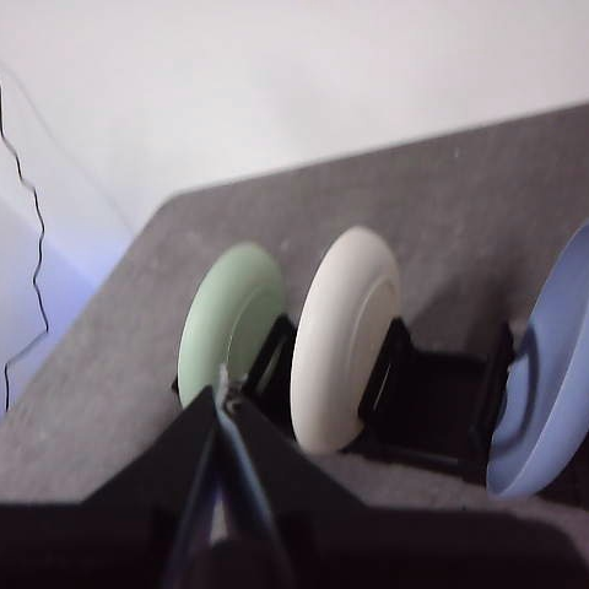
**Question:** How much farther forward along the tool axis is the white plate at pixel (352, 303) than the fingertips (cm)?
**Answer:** 26.5 cm in the pointing direction.

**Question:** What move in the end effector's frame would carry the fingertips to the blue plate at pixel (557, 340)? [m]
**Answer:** In the end effector's own frame, reaching the blue plate at pixel (557, 340) takes a move of 0.266 m right, 0.122 m down and 0.280 m forward.

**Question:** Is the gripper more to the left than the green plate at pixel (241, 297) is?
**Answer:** Yep

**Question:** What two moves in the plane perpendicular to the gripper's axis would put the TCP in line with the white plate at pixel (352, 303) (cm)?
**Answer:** To line the gripper up with the white plate at pixel (352, 303) in its own frame, it should move 9.8 cm right and 8.4 cm down.

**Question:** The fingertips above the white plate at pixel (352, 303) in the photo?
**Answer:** Nope.

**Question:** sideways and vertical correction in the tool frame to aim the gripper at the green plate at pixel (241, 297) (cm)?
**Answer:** To center the green plate at pixel (241, 297) on the tool axis, the gripper moves 1.9 cm right and 12.1 cm down.

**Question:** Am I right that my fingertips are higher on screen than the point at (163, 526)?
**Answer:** Yep.

